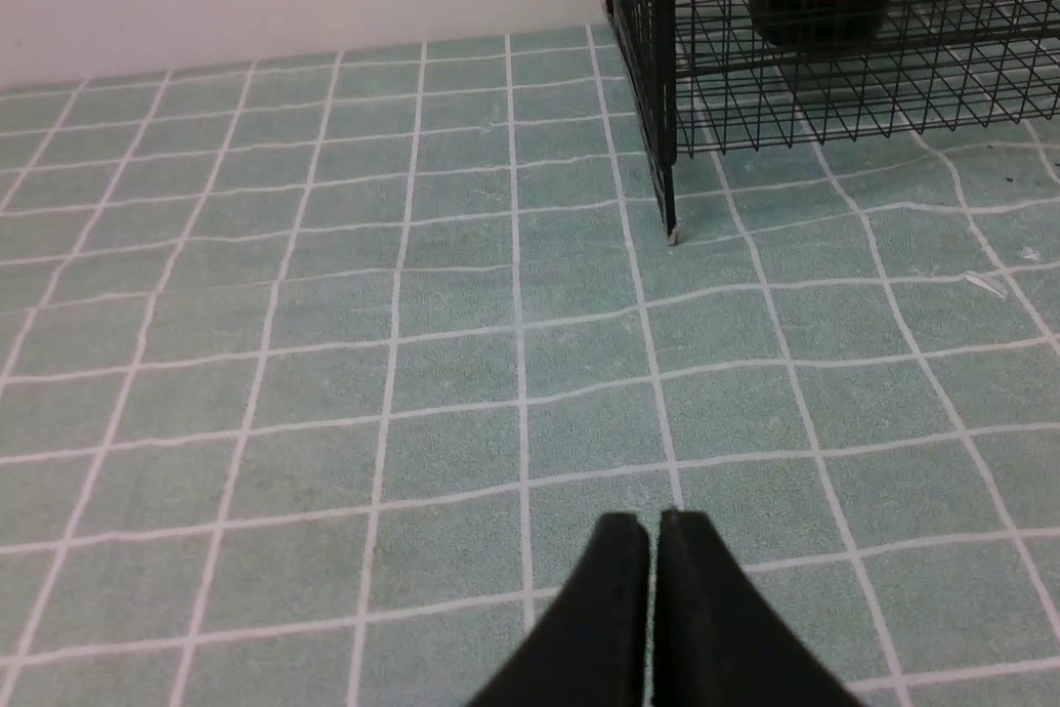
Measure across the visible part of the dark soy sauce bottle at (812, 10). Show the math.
Physical size ≈ 6.0 cm
Edges: (750, 10), (886, 10)
Apparent size = 886 − 750 = 136 px
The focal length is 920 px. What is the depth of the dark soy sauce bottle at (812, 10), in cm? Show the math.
Depth = focal length × physical size / apparent size = 920 × 6.0 / 136 = 40.6 cm
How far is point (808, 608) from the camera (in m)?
0.249
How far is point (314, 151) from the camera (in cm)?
44.6
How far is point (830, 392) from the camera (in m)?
0.309
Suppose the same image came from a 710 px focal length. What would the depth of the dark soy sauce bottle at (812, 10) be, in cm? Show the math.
Depth = focal length × physical size / apparent size = 710 × 6.0 / 136 = 31.3 cm
